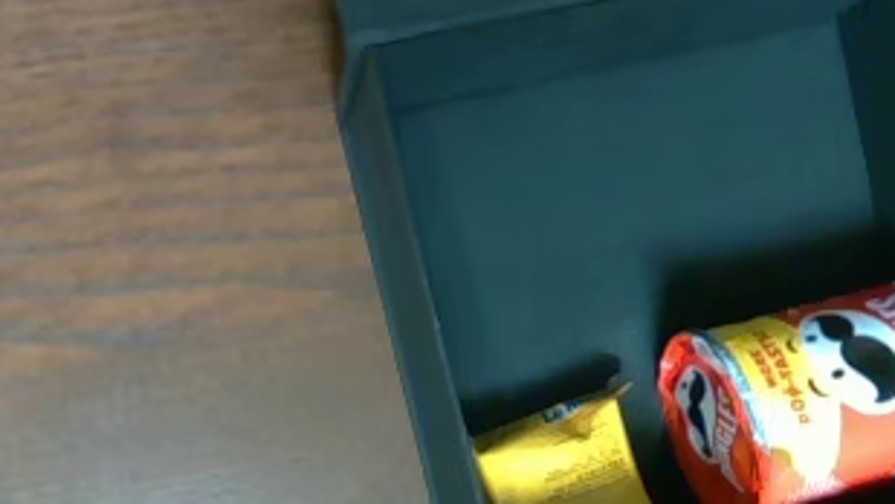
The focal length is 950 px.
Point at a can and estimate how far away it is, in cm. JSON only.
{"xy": [841, 392], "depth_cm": 29.5}
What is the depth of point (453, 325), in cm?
34.7
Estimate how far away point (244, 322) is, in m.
0.340
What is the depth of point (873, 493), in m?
0.323
